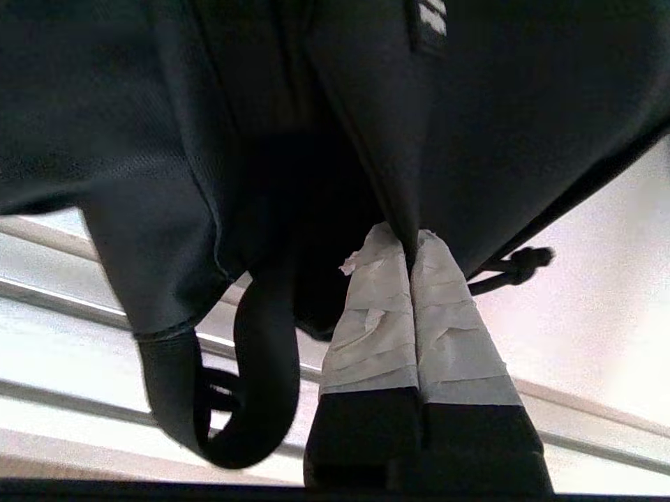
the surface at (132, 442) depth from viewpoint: 8 inches
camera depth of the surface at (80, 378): 8 inches
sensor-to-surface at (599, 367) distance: 11 inches
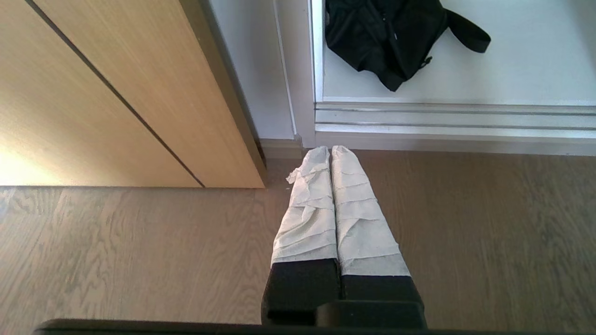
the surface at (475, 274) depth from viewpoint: 25 inches
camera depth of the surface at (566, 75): 29 inches
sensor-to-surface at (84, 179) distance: 28 inches
